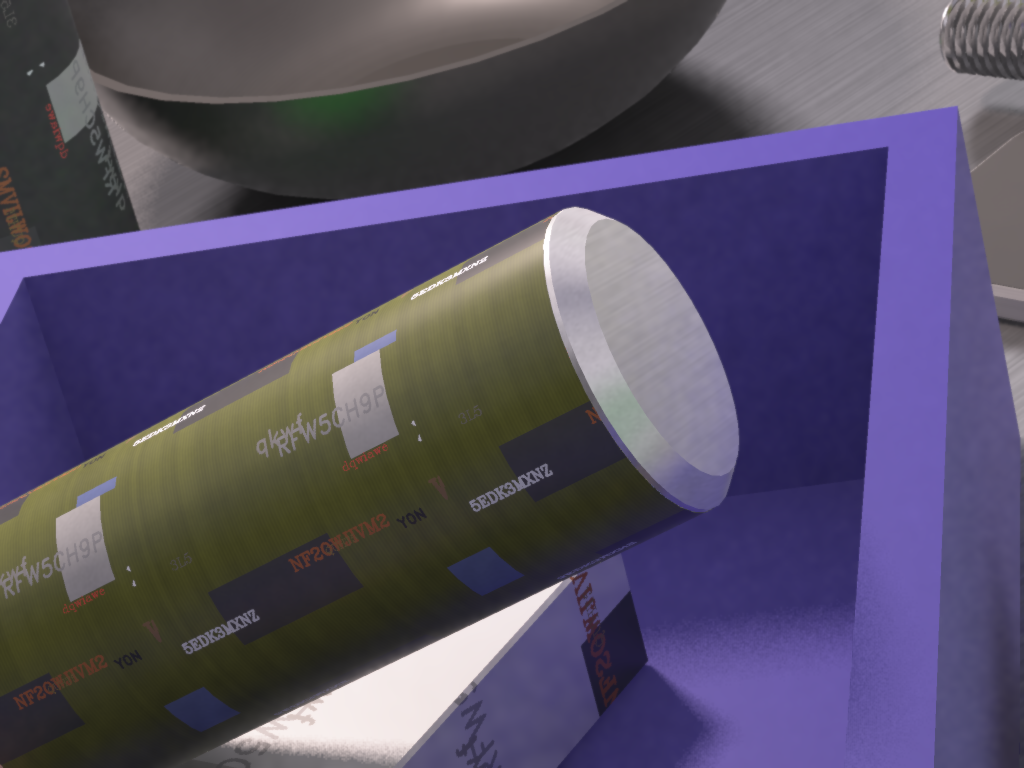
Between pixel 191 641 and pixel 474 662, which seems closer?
pixel 191 641

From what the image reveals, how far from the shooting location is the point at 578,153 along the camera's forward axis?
87.8cm

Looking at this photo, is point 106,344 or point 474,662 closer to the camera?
point 474,662

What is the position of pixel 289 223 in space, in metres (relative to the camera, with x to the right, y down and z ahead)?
(-0.044, -0.032, 0.703)

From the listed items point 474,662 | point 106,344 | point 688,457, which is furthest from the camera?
point 106,344

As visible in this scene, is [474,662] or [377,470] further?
[474,662]

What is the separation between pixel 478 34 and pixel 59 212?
0.17 meters

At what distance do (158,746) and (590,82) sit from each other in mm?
282

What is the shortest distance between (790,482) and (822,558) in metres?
0.03

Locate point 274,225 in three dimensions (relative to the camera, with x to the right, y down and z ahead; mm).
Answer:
(-47, -31, 704)

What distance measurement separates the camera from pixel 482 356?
0.55 m

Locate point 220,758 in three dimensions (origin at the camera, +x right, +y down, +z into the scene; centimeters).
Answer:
(-5.1, 6.5, 62.0)

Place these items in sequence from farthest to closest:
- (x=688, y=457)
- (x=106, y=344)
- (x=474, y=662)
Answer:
(x=106, y=344) → (x=474, y=662) → (x=688, y=457)

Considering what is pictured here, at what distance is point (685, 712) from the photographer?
65.4 cm

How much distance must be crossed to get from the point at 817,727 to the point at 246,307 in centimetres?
14.8

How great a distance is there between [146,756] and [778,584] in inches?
5.78

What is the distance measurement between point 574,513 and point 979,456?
10.5 cm

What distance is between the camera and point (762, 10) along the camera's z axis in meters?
0.93

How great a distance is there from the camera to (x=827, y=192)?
26.71 inches

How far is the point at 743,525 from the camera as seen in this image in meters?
0.70

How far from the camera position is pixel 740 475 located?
71.3 cm

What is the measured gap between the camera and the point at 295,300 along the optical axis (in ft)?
2.31

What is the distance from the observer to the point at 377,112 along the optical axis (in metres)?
0.81
